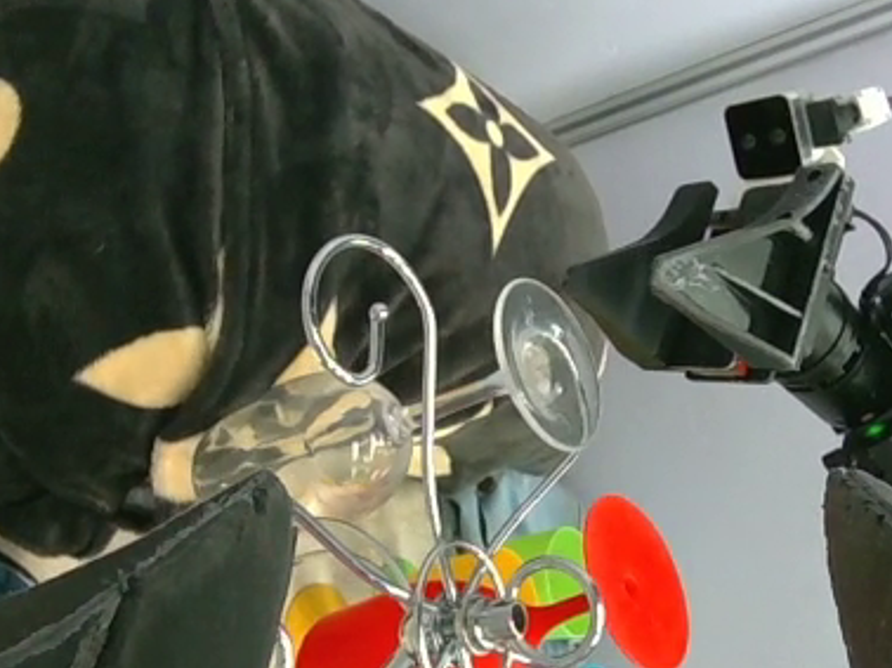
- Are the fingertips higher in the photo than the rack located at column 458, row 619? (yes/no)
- Yes.
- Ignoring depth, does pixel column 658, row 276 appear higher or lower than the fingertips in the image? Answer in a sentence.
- In the image, pixel column 658, row 276 appears higher than the fingertips.
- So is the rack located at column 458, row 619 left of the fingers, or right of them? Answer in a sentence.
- To bring the tool in line with the rack located at column 458, row 619, nudge it left.
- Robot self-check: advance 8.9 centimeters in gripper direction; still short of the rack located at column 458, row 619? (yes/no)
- No.
